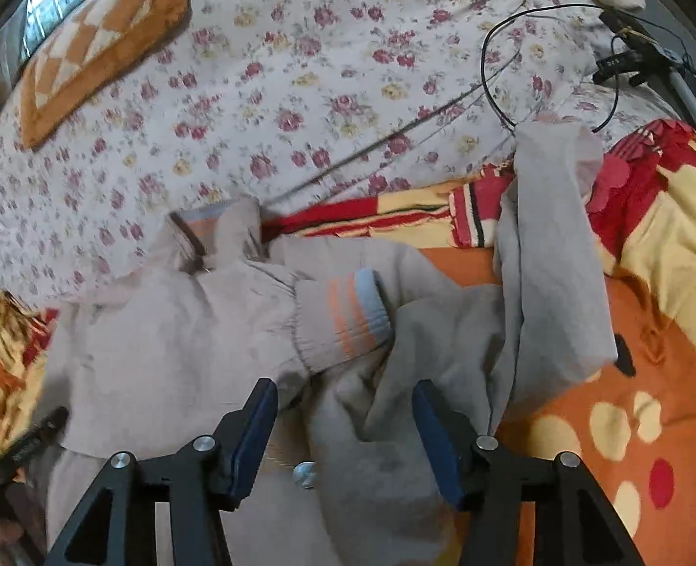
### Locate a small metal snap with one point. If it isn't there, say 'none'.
(303, 474)

